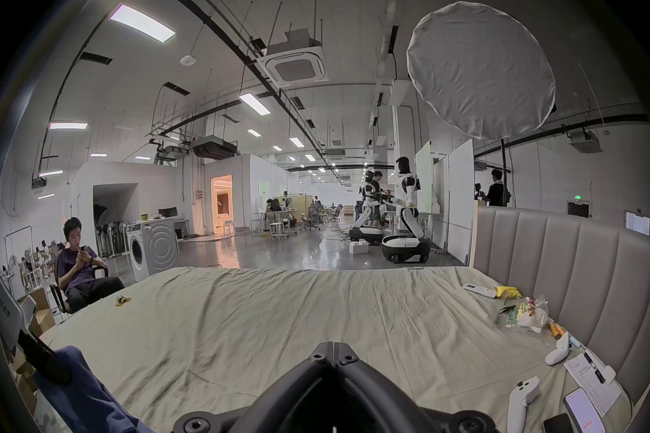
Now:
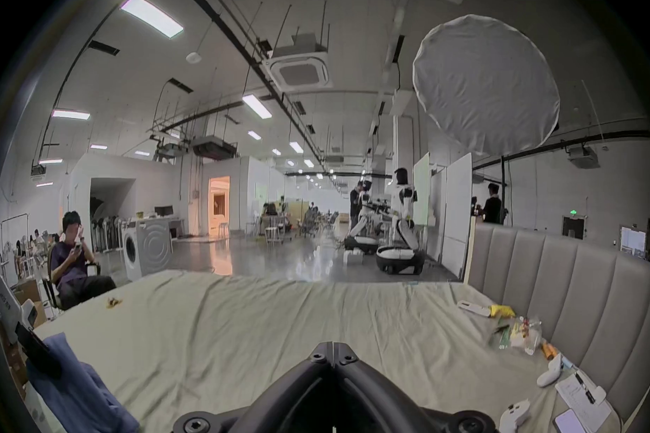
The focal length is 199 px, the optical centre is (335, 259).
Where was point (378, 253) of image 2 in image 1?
[383, 242]
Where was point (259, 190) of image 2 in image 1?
[262, 186]
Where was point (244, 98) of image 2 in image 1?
[242, 97]
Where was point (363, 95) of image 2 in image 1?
[361, 87]
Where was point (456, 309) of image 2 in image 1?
[462, 291]
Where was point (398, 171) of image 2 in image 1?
[400, 160]
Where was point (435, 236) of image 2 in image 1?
[440, 224]
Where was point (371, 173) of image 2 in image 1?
[373, 164]
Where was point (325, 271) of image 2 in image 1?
[331, 263]
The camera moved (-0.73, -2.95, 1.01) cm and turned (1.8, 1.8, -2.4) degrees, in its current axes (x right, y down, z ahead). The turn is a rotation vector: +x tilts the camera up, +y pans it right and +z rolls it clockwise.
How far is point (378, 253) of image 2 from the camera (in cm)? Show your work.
Same point in image 1: (383, 242)
Lens distortion: small
With the camera's turn undone = (383, 242) rotated by (-1.8, -1.8, 2.4) degrees = (377, 250)
Disparity in y = 250 - 253 = -3 px, too small to triangulate
Depth by eye ≈ 296.0 cm
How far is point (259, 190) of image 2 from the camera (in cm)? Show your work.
Same point in image 1: (262, 186)
Lens distortion: small
With the camera's turn undone = (262, 186) rotated by (-1.8, -1.8, 2.4) degrees = (259, 189)
Disparity in y = 189 - 190 = -1 px, too small to triangulate
Depth by eye ≈ 692.1 cm
